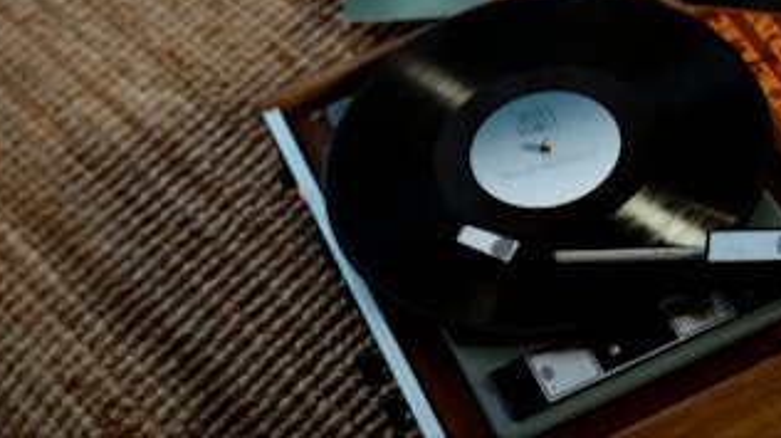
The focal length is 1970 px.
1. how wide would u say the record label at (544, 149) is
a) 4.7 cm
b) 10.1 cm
b)
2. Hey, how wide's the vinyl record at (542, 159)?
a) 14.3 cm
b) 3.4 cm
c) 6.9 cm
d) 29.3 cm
d)
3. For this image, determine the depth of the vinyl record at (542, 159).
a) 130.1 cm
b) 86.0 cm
a)
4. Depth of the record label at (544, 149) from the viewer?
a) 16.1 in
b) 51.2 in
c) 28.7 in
b)
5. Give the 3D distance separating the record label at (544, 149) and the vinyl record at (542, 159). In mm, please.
7 mm.
